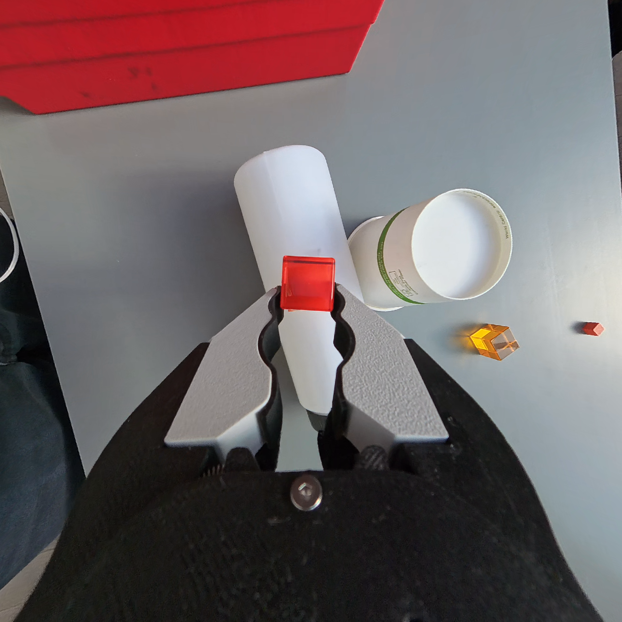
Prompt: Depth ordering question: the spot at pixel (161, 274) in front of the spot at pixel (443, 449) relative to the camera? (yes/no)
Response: No.

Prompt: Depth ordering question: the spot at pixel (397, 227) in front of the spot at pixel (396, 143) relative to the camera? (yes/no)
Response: Yes.

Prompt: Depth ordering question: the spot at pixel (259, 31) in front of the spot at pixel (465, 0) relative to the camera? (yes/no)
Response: Yes.

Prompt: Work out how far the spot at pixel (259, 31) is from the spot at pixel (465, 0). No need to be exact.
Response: About 9 inches.

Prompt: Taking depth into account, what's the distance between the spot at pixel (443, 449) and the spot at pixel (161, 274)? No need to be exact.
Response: About 10 inches.

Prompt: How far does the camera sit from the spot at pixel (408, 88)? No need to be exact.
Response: About 10 inches.

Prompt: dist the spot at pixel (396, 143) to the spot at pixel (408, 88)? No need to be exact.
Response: About 2 inches.

